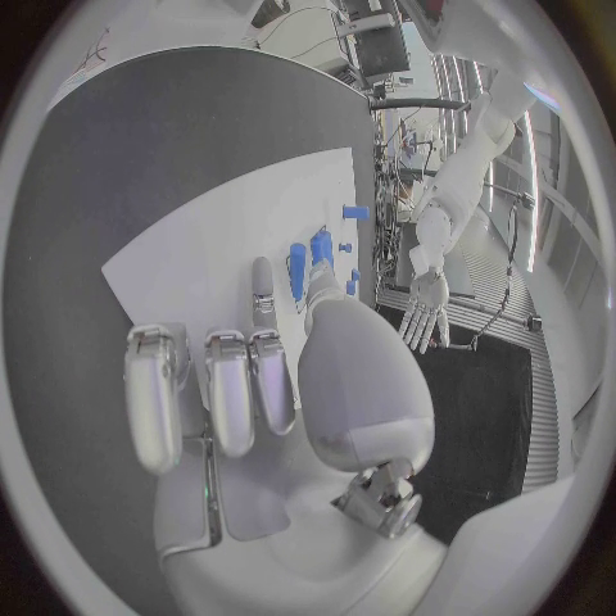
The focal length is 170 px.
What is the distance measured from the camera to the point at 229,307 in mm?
121

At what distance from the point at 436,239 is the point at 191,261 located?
0.411 m

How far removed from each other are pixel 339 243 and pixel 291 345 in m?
0.158

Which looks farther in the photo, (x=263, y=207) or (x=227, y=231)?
(x=263, y=207)

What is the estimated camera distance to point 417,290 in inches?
15.02

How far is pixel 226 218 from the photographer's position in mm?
108

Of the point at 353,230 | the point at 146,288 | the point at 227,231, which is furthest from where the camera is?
the point at 353,230

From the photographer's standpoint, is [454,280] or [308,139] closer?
[308,139]

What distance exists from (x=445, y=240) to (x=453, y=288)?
44.0cm

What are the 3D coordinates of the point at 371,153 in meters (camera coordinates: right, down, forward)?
(0.228, -0.404, 0.456)

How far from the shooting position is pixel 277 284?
0.161 metres

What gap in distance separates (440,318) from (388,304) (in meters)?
0.831

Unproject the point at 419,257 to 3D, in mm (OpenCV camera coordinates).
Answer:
(254, -86, 321)

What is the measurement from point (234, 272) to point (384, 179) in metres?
0.708

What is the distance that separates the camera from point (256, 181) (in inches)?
4.86

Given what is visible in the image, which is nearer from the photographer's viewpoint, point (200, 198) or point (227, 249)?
point (200, 198)

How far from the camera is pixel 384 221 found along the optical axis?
654 millimetres

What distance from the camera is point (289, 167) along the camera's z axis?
15.3 centimetres

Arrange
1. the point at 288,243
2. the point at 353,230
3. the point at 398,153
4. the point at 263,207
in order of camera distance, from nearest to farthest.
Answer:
the point at 263,207 → the point at 288,243 → the point at 353,230 → the point at 398,153

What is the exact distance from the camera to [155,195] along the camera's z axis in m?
0.067

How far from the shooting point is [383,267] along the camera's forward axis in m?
0.779

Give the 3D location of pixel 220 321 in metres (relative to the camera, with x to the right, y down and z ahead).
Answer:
(-0.059, 0.008, 0.115)

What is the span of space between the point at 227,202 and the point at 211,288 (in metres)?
0.050
